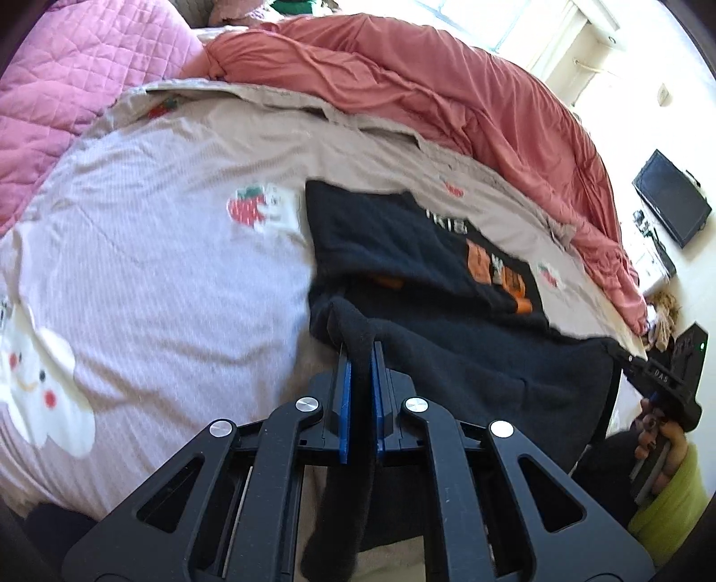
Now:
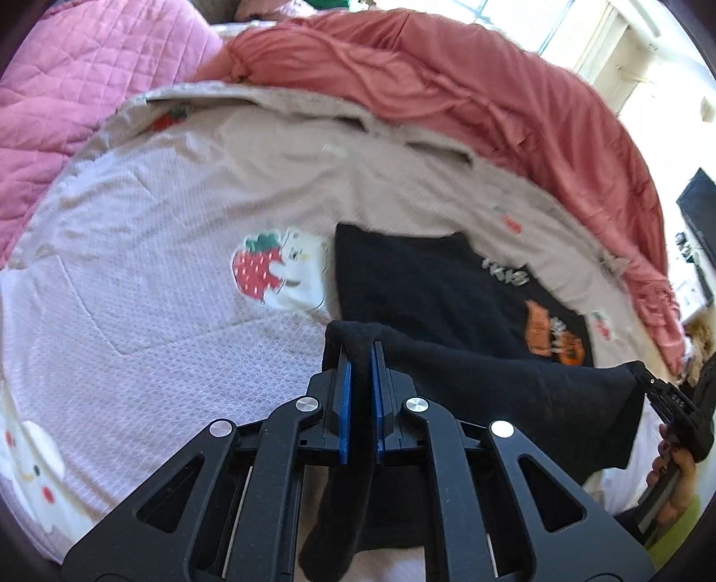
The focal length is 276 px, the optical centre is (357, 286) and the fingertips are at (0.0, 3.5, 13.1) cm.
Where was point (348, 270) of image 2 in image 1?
[317, 212]
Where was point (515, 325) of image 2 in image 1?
[458, 257]
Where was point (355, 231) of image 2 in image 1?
[322, 185]
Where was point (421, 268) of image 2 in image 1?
[375, 213]
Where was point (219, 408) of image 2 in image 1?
[223, 295]
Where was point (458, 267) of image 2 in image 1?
[406, 214]
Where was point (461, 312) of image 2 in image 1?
[410, 242]
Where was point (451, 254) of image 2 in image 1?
[400, 205]
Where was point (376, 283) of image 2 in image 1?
[338, 216]
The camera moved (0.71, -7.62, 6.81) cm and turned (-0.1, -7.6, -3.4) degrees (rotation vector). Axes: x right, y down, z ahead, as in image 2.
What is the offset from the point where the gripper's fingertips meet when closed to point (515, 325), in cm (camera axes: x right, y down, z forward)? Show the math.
Same point in image 1: (458, 257)
Lens distortion: too large to triangulate
Depth ≈ 26.7 cm
Right of the camera ≈ 17.5 cm
Down from the camera ≈ 4.4 cm
From the fingertips = (right, down, depth) - fingertips = (17.5, 4.4, 26.7) - (0.0, 3.5, 13.1) = (17.5, 0.9, 13.6) cm
Between the fingers? no
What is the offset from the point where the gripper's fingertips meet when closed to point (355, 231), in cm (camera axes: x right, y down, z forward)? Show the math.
Same point in image 1: (322, 185)
Lens distortion: too large to triangulate
Depth ≈ 25.5 cm
Right of the camera = (x - centre x) · depth / focal length = (355 - 357) · 25.5 / 276 = -0.2 cm
Down from the camera = (y - centre y) · depth / focal length = (231 - 286) · 25.5 / 276 = -5.1 cm
From the fingertips = (right, down, depth) - fingertips = (-0.2, -5.1, 25.5) - (0.0, 3.5, 13.1) = (-0.2, -8.6, 12.4) cm
Between the fingers? no
